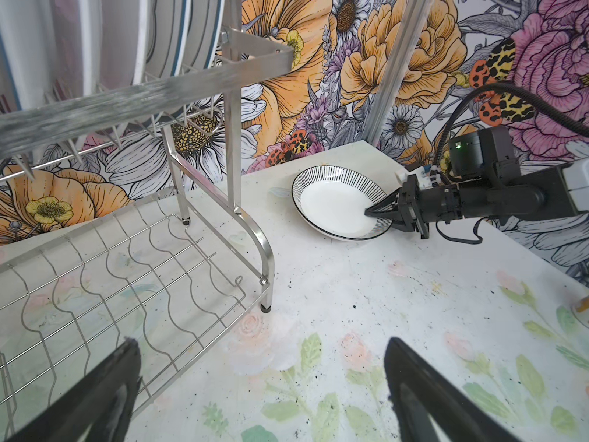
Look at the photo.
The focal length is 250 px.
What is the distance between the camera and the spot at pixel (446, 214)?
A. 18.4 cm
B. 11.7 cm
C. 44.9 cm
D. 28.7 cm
C
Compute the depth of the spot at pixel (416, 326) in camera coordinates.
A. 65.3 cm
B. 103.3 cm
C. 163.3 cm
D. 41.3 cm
D
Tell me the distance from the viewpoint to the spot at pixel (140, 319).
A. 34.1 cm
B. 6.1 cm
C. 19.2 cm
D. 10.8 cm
A
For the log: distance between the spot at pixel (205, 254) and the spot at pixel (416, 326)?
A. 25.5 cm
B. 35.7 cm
B
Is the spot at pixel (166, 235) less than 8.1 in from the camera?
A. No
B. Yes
A
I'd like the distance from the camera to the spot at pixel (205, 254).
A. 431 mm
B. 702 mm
A
